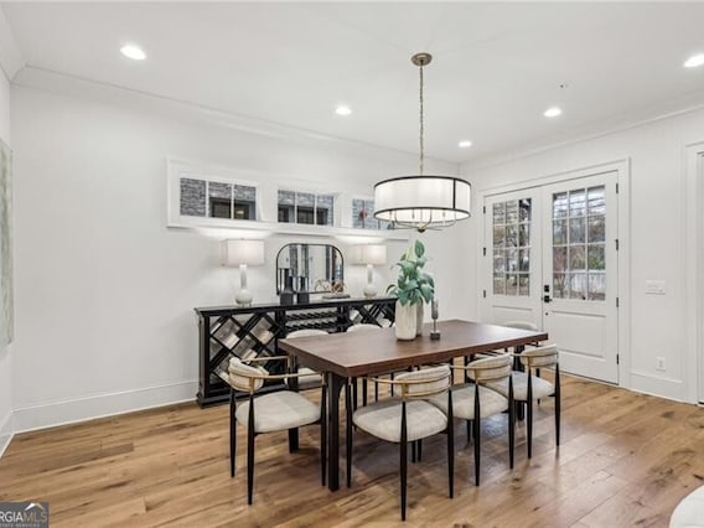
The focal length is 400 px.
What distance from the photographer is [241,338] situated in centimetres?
401

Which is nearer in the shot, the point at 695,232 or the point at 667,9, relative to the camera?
the point at 667,9

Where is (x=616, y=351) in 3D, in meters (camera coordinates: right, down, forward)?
(2.87, 0.95, 4.26)

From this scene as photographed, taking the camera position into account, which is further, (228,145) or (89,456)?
(228,145)

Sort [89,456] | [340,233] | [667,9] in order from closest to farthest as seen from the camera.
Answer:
[667,9] → [89,456] → [340,233]

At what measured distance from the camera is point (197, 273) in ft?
13.5

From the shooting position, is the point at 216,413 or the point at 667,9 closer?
the point at 667,9

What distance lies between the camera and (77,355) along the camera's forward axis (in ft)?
11.7

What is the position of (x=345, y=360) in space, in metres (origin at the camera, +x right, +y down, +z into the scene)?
(-0.04, 0.57, 2.42)

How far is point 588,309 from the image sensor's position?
4517 millimetres

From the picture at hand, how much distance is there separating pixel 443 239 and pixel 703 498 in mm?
5114

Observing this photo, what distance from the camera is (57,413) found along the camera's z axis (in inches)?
136

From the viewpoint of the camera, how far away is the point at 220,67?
3.23 meters

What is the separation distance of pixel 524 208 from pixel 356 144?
236 cm

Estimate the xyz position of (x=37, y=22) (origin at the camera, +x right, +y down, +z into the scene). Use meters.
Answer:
(-2.03, -1.56, 2.70)

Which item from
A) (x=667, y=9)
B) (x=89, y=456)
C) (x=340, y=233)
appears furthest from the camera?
(x=340, y=233)

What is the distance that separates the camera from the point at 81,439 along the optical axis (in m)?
3.18

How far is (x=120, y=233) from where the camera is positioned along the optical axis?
12.3 feet

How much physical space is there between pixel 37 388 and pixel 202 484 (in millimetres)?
1919

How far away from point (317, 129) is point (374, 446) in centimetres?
336

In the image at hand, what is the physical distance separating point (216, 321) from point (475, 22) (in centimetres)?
328

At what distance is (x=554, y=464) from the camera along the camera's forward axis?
8.63 feet

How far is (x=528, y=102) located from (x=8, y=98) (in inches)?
174
